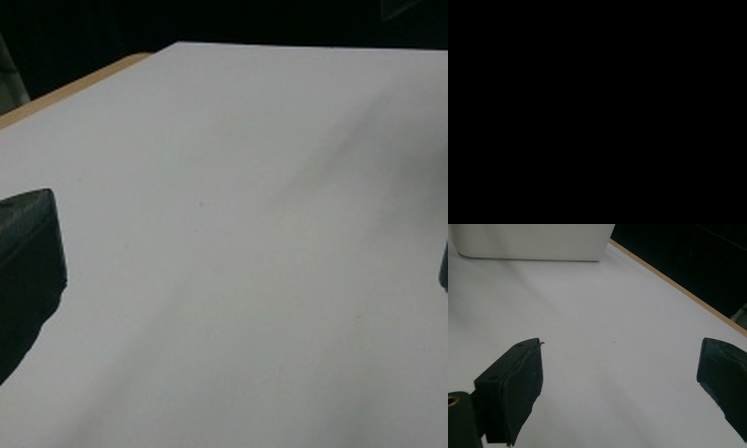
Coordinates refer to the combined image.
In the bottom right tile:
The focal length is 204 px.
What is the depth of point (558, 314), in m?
0.263
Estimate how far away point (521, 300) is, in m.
0.259
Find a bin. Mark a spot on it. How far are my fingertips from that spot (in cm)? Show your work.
Where the fingertips would meet: at (617, 347), depth ≈ 11.2 cm
Bin: at (530, 238), depth ≈ 31.6 cm
Forward = object depth - fingertip depth = 31.6 - 11.2 = 20.4 cm
Right of the fingertips ≈ -12.0 cm
Down from the fingertips ≈ -15.9 cm
Straight-line distance = √(forward² + right² + down²) = √(20.4² + (-12.0)² + (-15.9)²) = 28.5 cm
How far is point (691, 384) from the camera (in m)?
0.247
